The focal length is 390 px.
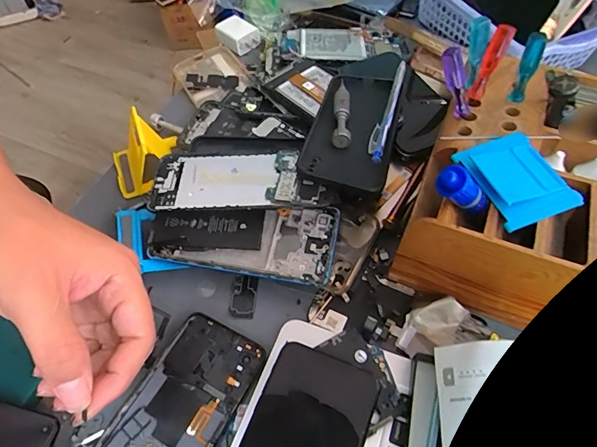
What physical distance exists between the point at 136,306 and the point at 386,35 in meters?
0.454

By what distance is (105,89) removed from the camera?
5.495 feet

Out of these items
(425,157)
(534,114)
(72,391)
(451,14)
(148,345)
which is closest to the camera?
(72,391)

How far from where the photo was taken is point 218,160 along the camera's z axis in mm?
379

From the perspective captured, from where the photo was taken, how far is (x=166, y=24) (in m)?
1.712

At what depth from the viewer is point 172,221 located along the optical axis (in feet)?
1.166

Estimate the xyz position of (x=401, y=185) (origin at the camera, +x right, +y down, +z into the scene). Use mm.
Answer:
(101, -37, 386)

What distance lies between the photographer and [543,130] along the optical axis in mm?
305

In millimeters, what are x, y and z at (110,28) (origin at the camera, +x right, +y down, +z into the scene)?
(-924, -961, 1961)

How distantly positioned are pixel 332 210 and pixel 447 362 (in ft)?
0.507

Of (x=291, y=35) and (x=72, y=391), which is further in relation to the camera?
(x=291, y=35)

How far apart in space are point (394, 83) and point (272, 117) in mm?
132

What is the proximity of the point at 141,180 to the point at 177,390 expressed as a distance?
220 mm

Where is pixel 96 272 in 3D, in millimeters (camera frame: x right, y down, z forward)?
(-116, 28, 225)

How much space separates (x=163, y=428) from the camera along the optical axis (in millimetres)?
284

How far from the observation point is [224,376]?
304mm

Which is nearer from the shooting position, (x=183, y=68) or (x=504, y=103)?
(x=504, y=103)

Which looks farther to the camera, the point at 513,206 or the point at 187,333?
the point at 187,333

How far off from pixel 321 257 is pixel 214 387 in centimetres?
13.4

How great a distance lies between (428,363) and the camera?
294 mm

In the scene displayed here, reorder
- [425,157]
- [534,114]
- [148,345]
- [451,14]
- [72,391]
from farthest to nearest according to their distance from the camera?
1. [451,14]
2. [425,157]
3. [534,114]
4. [148,345]
5. [72,391]

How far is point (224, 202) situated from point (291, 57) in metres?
0.241

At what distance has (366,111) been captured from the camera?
398 millimetres
